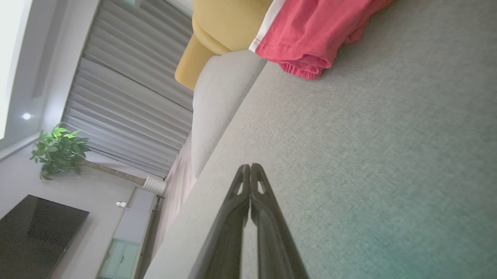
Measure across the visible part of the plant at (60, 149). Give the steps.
Physical span ≈ 79.8 cm
Edge pixels: (48, 179), (69, 131)
Apparent span = √((69 - 48)² + (179 - 131)²) = 52 px
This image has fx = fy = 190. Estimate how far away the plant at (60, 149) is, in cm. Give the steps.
Depth = focal length · physical span / apparent span = 190 · 79.8 / 52 = 291.6 cm
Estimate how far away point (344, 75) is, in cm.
18.6
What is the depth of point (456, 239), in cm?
9.1
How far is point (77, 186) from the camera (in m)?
2.834
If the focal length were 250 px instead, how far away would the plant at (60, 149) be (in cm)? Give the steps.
Depth = focal length · physical span / apparent span = 250 · 79.8 / 52 = 383.7 cm
